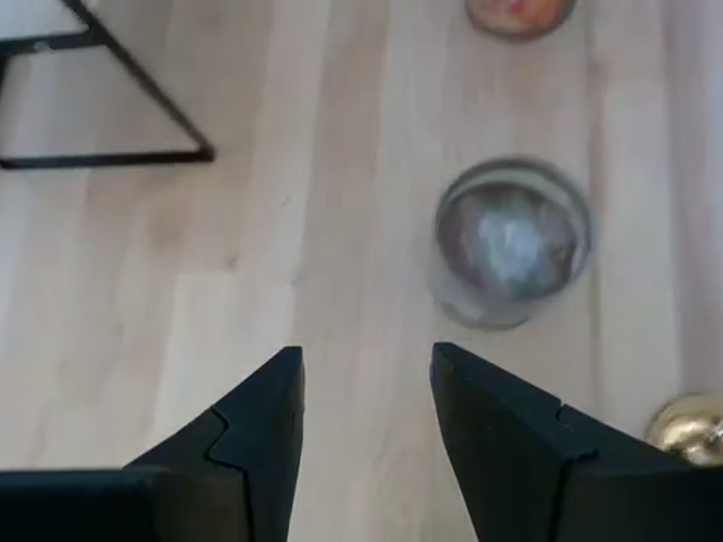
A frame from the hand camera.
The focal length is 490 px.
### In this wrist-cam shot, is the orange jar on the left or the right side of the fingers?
Right.

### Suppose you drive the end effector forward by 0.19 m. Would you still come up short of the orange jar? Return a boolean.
True

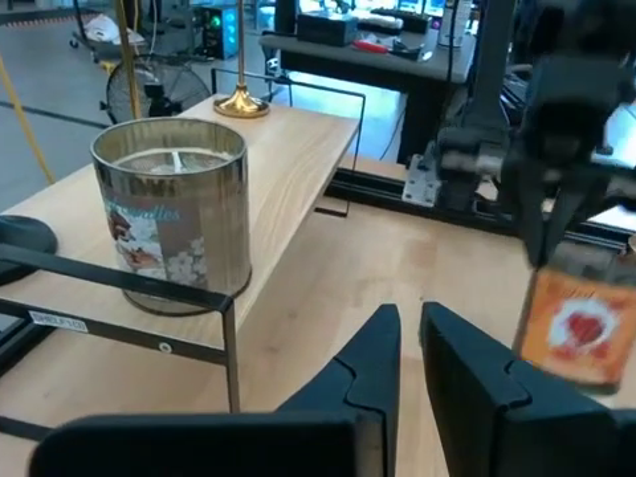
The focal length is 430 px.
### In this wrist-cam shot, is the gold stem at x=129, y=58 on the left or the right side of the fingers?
Left.

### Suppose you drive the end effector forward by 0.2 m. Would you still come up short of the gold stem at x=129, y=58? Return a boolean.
True

